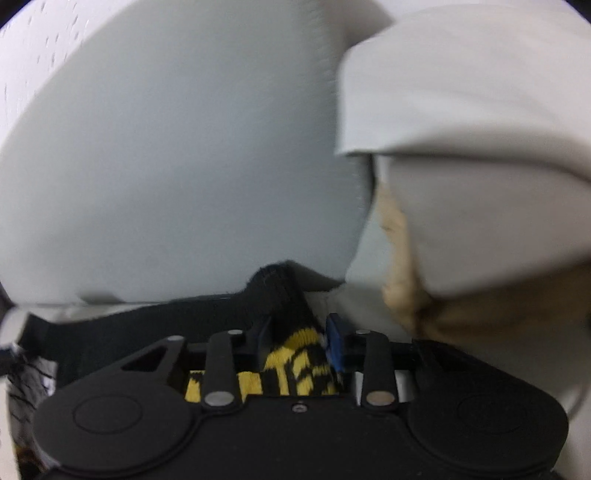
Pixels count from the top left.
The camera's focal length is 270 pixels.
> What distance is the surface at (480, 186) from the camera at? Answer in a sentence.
That's 6.1 centimeters.
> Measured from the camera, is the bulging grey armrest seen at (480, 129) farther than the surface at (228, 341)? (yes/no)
No
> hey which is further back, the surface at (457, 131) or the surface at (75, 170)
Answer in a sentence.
That would be the surface at (75, 170).
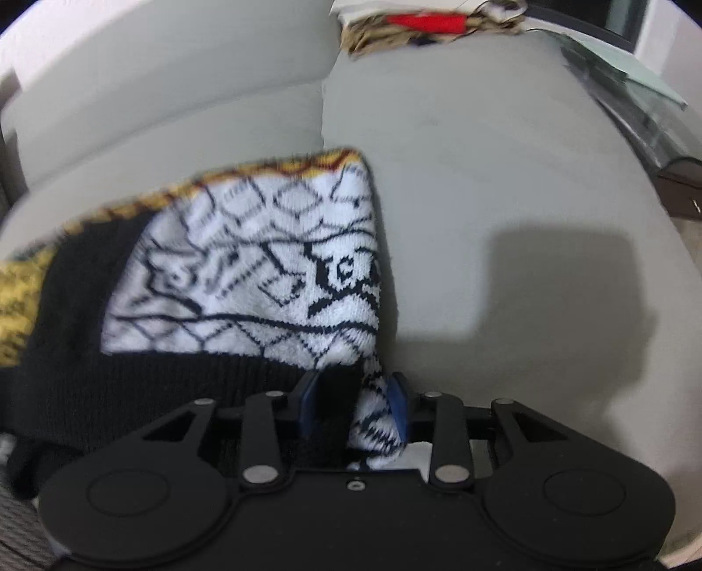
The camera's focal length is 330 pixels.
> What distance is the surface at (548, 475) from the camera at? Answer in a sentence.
That's 5.1 centimeters.
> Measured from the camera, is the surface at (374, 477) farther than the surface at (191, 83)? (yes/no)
No
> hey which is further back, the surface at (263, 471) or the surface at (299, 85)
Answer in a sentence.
That would be the surface at (299, 85).
